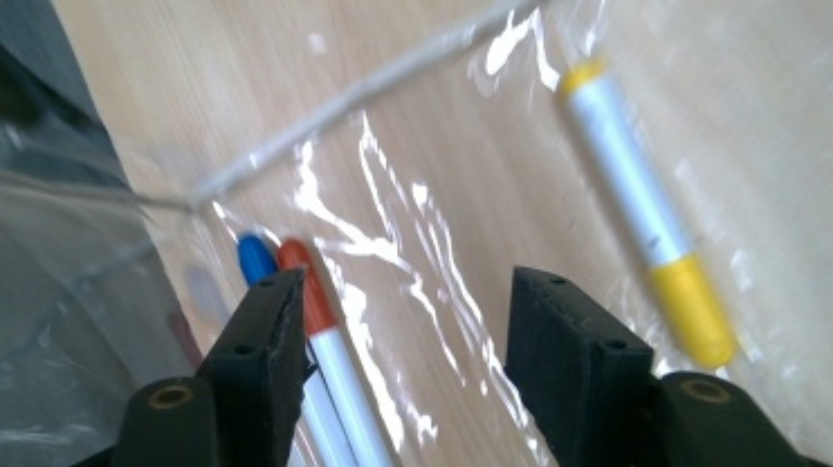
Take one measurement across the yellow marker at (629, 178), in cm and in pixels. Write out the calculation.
Real size ≈ 13.1 cm
Edge pixels: (577, 71), (719, 364)
Size in the image = √((719 − 577)² + (364 − 71)²) = 326 px
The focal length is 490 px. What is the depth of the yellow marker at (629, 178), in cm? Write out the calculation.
Distance from the camera = focal length × real size ÷ size in the image = 490 × 13.1 ÷ 326 = 19.7 cm
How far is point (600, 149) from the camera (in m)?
0.201
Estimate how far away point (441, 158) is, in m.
0.223
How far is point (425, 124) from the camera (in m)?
0.224
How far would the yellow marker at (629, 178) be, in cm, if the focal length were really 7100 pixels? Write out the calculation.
Distance from the camera = focal length × real size ÷ size in the image = 7100 × 13.1 ÷ 326 = 285.3 cm
